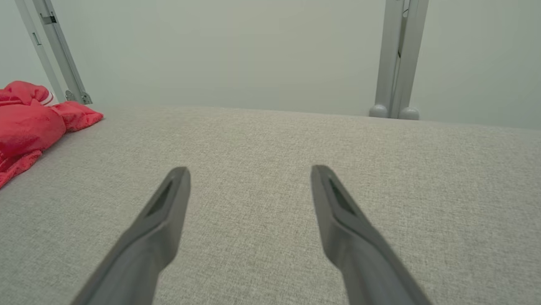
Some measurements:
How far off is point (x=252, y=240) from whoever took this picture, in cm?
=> 23.4 cm
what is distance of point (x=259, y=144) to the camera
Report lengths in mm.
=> 360 mm
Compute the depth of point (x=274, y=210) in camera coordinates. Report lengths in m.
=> 0.260 m
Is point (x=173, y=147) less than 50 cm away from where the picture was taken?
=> yes
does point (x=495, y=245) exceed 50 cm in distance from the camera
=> no
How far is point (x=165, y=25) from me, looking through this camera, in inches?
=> 32.1 in
